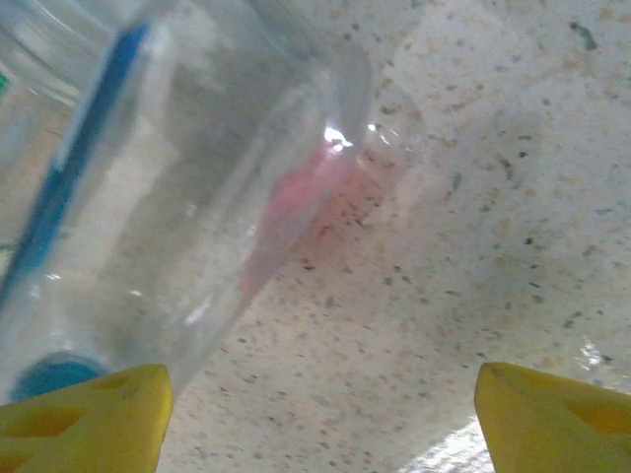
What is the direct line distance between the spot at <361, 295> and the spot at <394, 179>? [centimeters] 4 centimeters.
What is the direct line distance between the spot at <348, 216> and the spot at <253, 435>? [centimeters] 9 centimeters.
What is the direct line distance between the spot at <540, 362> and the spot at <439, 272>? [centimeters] 4 centimeters.
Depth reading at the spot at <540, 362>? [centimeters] 10 centimeters.
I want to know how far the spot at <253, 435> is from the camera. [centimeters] 15 centimeters.
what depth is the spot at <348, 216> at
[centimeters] 12 centimeters.
